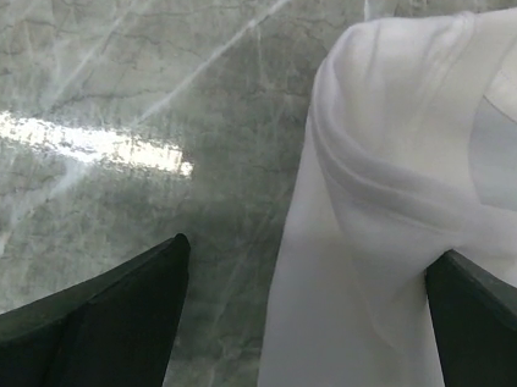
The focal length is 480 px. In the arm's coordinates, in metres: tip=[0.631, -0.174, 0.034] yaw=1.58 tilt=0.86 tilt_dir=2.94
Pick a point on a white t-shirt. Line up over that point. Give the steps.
White t-shirt: at (457, 136)
Spot straight below the gripper: (300, 247)
Offset right in the image ≈ 0.054 m
Offset up in the image ≈ 0.038 m
Image right, in the arm's axes = (cos(yaw), sin(yaw)) = (cos(1.58), sin(1.58)) = (-0.009, 1.000)
Image up, in the arm's axes = (-sin(yaw), cos(yaw)) = (-1.000, -0.009)
Move = offset right × image right + offset up × image up = 0.054 × (-0.009, 1.000) + 0.038 × (-1.000, -0.009) = (-0.038, 0.054) m
Target = tip + move = (0.631, -0.174) + (-0.038, 0.054) = (0.593, -0.120) m
Distance to move = √((-0.038)² + 0.054²) = 0.066 m
Lined up to begin with (within 0.02 m)? 0.066 ≥ 0.02, so no
